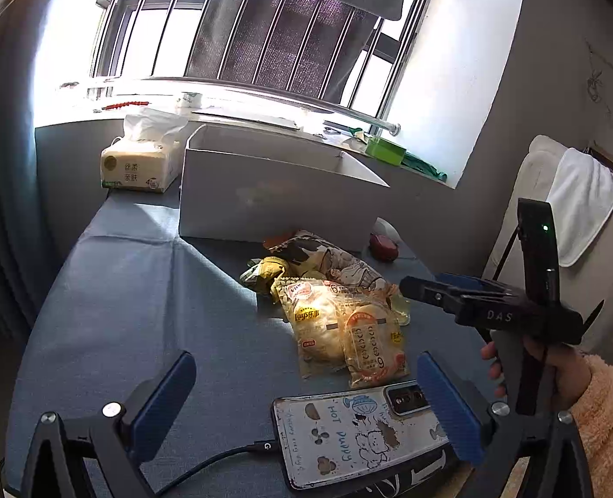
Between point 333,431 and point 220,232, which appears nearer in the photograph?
point 333,431

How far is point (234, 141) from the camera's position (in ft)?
1.50

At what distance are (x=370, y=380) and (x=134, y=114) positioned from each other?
1.814 feet

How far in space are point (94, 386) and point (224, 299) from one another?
15.7cm

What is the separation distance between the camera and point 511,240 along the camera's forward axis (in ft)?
2.16

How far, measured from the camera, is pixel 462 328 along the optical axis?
1.125ft

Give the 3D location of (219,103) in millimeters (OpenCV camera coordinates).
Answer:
(-283, -485, 757)

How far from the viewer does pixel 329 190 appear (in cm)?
35.1

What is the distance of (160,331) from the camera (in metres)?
0.20

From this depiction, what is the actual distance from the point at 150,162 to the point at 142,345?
322mm

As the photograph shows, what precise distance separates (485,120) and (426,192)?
320mm

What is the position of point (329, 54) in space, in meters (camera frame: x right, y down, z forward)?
(0.082, -0.729, 0.806)

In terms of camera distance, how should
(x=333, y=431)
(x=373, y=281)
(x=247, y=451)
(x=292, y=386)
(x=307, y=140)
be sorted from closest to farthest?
1. (x=247, y=451)
2. (x=333, y=431)
3. (x=292, y=386)
4. (x=373, y=281)
5. (x=307, y=140)

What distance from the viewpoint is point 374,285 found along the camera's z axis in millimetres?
295

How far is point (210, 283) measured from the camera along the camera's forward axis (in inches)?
10.82

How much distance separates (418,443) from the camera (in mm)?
166

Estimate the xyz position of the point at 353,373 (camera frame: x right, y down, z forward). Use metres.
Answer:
(0.040, 0.107, 0.210)

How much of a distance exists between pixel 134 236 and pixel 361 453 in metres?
0.35

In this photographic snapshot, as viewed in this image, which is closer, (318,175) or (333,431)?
(333,431)

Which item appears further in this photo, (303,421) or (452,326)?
(452,326)

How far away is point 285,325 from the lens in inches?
10.20

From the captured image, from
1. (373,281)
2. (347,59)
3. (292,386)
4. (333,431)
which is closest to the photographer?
(333,431)

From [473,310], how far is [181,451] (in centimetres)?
21.7
